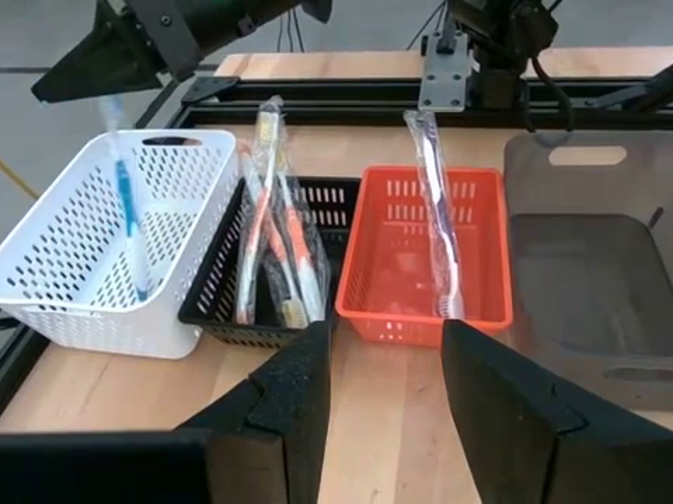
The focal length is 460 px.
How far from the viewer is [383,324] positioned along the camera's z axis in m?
0.304

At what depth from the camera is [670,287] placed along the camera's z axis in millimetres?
336

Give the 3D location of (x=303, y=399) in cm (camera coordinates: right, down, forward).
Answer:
(-0.5, 2.3, 7.0)

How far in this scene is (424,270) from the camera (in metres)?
0.381

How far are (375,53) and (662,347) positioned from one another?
1.641 ft

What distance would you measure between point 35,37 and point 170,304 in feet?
12.624

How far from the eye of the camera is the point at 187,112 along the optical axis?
56.2 cm

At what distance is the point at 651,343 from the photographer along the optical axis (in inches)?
12.29

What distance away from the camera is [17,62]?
2.958 meters

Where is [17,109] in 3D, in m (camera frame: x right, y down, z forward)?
(-1.807, -0.806, 2.574)

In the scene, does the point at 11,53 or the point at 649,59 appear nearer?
the point at 649,59

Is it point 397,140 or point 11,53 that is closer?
point 397,140

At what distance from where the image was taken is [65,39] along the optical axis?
10.173ft

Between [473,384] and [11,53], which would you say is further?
[11,53]

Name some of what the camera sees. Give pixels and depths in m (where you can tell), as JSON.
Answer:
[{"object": "black bin", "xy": [275, 230], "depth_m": 0.373}, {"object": "blue toothbrush", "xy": [126, 210]}, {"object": "orange bin", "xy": [386, 263], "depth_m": 0.390}]

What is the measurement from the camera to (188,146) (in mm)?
417

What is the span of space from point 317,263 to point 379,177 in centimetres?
9.3

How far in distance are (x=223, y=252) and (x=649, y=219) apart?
0.353 metres
